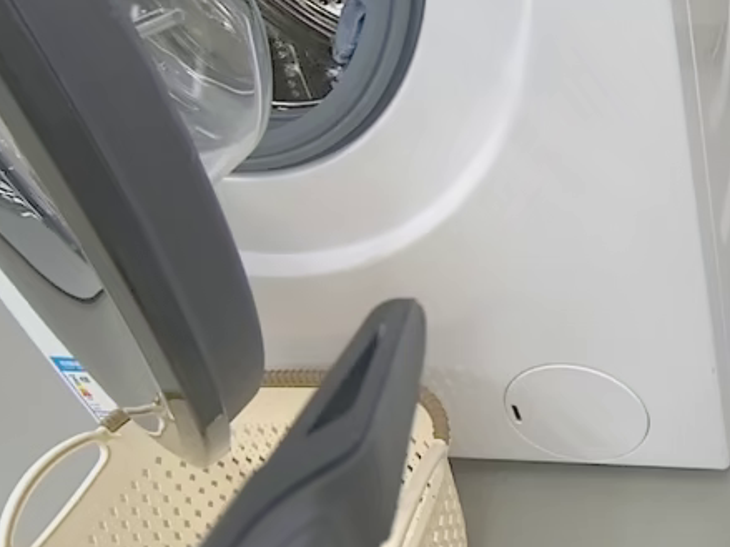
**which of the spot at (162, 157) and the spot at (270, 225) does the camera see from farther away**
The spot at (270, 225)

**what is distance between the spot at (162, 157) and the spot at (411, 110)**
26.0 cm

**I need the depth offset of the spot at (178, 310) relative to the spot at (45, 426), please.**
-64.6 cm

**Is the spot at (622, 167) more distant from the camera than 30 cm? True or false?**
True

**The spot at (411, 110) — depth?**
48.8 cm

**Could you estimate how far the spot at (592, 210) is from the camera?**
45.9 cm

